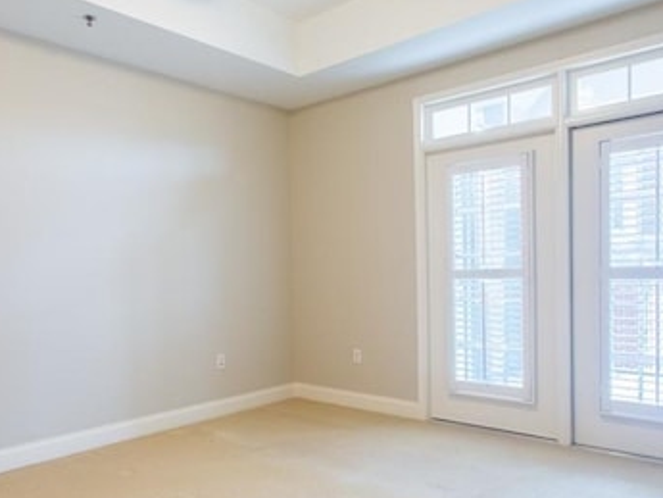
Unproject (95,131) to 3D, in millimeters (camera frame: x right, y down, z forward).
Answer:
(-1551, -768, 3730)

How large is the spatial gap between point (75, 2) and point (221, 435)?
2805 mm

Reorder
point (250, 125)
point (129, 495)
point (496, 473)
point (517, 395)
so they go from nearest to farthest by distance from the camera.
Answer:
point (129, 495) < point (496, 473) < point (517, 395) < point (250, 125)

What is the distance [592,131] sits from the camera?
389cm

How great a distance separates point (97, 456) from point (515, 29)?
364 cm

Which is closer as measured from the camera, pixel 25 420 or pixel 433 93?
pixel 25 420

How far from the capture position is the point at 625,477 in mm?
3320

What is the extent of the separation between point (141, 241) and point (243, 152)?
1.29 m

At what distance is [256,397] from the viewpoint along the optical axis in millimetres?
4839

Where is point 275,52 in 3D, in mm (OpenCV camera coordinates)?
(-413, -1368, 4225)

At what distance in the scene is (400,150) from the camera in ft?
15.3

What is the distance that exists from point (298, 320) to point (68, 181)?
2.41 metres

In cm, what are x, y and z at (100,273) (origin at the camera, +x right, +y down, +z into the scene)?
(-152, 16, 371)

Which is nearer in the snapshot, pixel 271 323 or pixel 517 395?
pixel 517 395

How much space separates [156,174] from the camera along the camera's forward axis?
4.13m

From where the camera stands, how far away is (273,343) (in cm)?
508

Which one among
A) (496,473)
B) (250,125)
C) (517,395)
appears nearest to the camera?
(496,473)

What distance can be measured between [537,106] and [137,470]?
11.0 ft

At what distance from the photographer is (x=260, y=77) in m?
4.40

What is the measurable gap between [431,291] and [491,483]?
1.62 meters

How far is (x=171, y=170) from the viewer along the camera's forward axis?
425 cm

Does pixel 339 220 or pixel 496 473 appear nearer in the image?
pixel 496 473

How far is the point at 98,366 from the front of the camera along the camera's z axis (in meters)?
3.66
